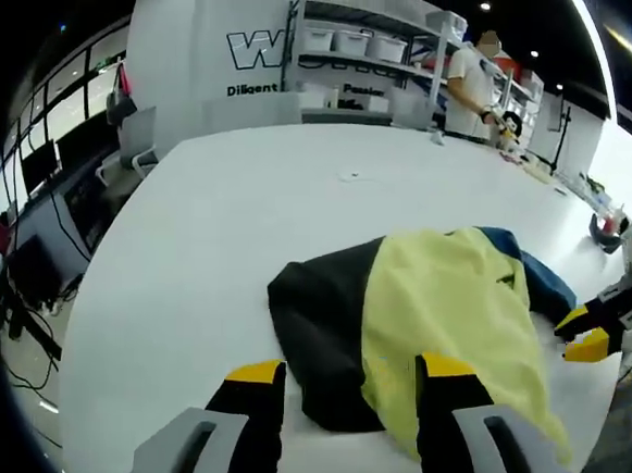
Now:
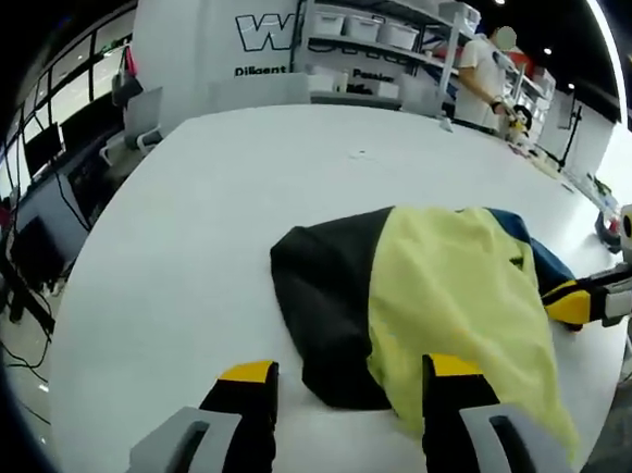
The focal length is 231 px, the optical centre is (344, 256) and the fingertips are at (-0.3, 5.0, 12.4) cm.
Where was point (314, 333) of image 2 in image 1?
[311, 365]
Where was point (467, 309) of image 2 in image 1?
[456, 336]
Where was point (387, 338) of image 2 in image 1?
[379, 364]
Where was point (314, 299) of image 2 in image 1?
[310, 332]
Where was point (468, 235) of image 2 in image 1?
[459, 256]
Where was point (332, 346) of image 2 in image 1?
[328, 376]
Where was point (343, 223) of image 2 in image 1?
[336, 256]
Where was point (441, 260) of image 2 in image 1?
[432, 283]
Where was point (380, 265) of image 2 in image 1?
[372, 295]
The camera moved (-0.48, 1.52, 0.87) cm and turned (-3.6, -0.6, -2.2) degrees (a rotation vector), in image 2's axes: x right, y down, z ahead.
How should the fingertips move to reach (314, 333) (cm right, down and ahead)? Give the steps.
Match in image 1: (311, 365)
Lens distortion: too large to triangulate
Depth ≈ 13.9 cm
Right of the camera ≈ -1.9 cm
Down from the camera ≈ 4.9 cm
Offset = (right, down, depth) - fingertips = (-1.9, 4.9, 13.9) - (-0.3, 5.0, 12.4) = (-1.6, -0.1, 1.5) cm
Between the fingers? maybe
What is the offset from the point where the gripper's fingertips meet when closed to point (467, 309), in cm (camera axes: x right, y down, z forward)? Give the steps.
Match in image 1: (456, 336)
Lens distortion: too large to triangulate
Depth ≈ 14.9 cm
Right of the camera ≈ 9.0 cm
Down from the camera ≈ 3.9 cm
Offset = (right, down, depth) - fingertips = (9.0, 3.9, 14.9) - (-0.3, 5.0, 12.4) = (9.3, -1.1, 2.5) cm
Between the fingers? no
